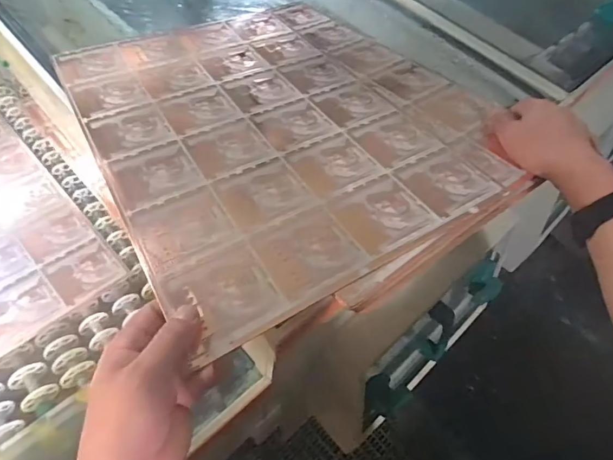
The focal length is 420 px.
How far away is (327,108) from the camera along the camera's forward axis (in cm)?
52.3

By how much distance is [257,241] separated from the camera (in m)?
0.39

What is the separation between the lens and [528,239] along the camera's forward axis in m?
1.01

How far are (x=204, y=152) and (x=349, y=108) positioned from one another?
188mm

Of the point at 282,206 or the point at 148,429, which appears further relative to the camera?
the point at 282,206

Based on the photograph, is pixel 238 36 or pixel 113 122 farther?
pixel 238 36

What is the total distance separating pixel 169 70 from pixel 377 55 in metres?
0.29

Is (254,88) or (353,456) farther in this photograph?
(353,456)

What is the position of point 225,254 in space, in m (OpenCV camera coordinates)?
(-0.073, 0.021, 0.382)

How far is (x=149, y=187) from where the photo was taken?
433 mm

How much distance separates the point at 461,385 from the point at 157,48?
125.6 centimetres

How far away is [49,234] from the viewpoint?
62.0cm

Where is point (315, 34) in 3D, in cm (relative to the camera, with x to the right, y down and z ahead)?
(1.4, -30.3, 65.1)

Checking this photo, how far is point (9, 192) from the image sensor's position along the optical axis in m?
0.66

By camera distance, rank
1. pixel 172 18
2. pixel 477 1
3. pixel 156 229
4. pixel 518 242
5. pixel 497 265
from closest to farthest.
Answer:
pixel 156 229, pixel 172 18, pixel 497 265, pixel 518 242, pixel 477 1

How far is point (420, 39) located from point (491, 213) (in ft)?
1.50

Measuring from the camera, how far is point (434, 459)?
130.2 cm

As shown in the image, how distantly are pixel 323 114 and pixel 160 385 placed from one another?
352 mm

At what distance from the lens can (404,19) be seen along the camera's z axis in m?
0.76

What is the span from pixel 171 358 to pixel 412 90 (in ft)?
1.44

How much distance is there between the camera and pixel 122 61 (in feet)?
1.89

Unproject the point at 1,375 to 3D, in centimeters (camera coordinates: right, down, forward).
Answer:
(-37.2, 17.7, 53.1)

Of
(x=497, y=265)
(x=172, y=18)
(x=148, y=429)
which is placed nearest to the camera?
(x=148, y=429)
